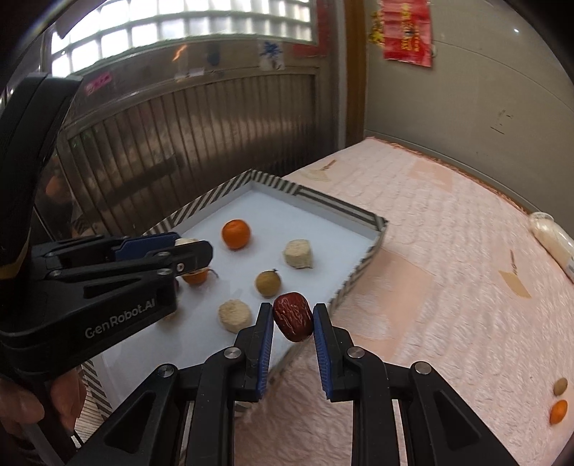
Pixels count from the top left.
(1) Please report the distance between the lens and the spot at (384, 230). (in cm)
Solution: Along the camera's viewing axis, the spot at (384, 230) is 21.6 centimeters out.
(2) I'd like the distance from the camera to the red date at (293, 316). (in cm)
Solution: Along the camera's viewing axis, the red date at (293, 316) is 11.2 centimeters out.
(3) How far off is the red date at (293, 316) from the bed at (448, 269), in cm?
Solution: The Euclidean distance from the bed at (448, 269) to the red date at (293, 316) measures 21.6 centimeters.
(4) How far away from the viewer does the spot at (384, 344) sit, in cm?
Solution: In camera coordinates, the spot at (384, 344) has a depth of 16.4 centimeters.
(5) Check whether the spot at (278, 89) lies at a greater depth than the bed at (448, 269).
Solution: yes
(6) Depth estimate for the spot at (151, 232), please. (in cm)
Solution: In this image, the depth of the spot at (151, 232) is roughly 23.7 centimeters.
